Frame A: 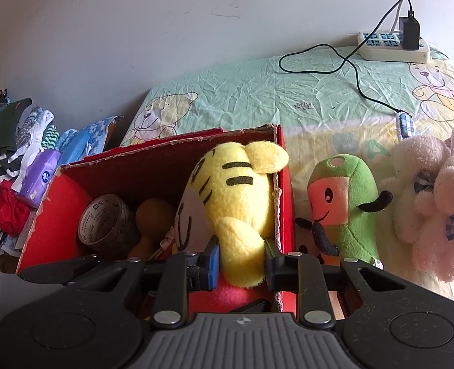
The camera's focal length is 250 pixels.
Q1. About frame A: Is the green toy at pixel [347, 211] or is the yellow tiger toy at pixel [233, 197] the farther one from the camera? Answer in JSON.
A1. {"answer": "green toy"}

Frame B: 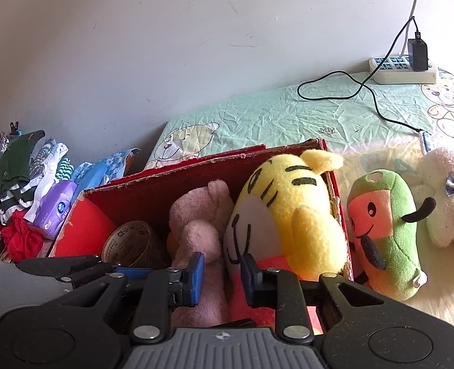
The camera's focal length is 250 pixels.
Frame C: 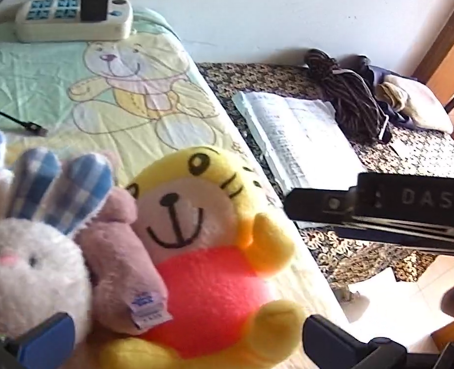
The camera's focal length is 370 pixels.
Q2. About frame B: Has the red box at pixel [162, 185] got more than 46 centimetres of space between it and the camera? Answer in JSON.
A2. {"answer": false}

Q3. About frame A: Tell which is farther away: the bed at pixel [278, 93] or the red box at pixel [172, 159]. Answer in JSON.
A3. {"answer": "bed"}

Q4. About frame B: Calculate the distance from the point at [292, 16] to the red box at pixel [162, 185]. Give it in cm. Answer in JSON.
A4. {"answer_cm": 46.7}

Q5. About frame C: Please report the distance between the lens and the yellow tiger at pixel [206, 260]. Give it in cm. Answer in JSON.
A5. {"answer_cm": 21.9}

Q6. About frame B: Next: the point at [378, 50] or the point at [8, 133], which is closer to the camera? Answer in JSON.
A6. {"answer": "point at [378, 50]"}

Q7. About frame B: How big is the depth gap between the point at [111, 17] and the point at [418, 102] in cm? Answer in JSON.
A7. {"answer_cm": 9.8}

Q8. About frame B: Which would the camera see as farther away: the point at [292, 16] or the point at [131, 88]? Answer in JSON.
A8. {"answer": "point at [131, 88]"}

